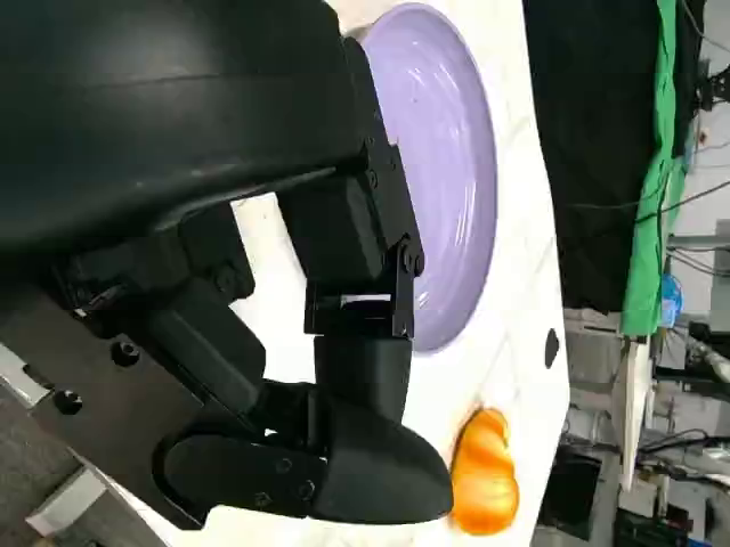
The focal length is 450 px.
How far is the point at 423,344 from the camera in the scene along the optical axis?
0.292 meters

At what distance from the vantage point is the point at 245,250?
19.3cm

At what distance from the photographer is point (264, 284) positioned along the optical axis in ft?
0.671

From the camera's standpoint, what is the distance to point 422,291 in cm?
30.7

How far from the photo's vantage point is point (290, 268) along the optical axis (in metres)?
0.217

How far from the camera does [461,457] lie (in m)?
0.395

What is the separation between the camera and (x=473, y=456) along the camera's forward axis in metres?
0.395

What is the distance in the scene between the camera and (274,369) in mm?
215
